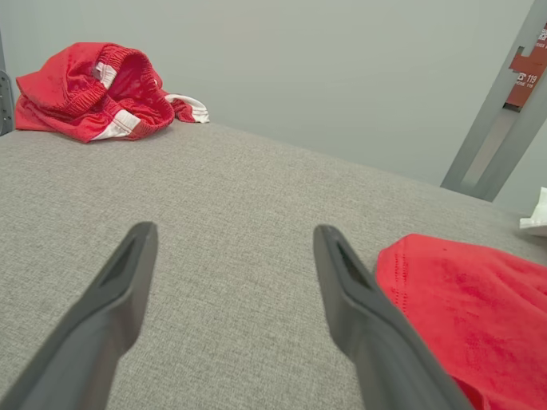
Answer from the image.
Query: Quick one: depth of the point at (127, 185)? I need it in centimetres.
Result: Approximately 32.1 centimeters.
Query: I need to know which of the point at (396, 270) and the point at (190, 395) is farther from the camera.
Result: The point at (396, 270).
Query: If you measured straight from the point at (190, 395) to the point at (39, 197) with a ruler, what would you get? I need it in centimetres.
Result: Approximately 20.2 centimeters.
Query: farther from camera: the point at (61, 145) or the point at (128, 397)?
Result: The point at (61, 145).
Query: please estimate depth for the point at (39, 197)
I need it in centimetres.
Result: Approximately 28.8 centimeters.
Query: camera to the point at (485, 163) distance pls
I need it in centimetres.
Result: Approximately 75.0 centimeters.
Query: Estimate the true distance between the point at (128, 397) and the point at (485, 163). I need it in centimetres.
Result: Approximately 74.6 centimeters.
